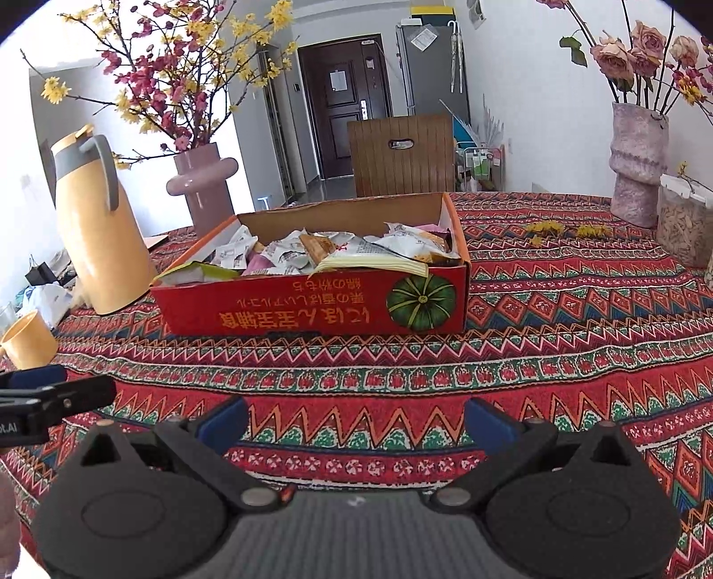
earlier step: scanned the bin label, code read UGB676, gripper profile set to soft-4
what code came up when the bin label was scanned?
UGB676
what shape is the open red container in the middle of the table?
it's a wide, shallow rectangle with an open top.
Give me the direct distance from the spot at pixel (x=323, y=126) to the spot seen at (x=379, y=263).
4.807 m
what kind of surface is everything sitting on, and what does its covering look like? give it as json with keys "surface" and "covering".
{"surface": "table", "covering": "red patterned cloth with zigzags and stripes"}
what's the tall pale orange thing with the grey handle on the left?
a jug or thermos pitcher
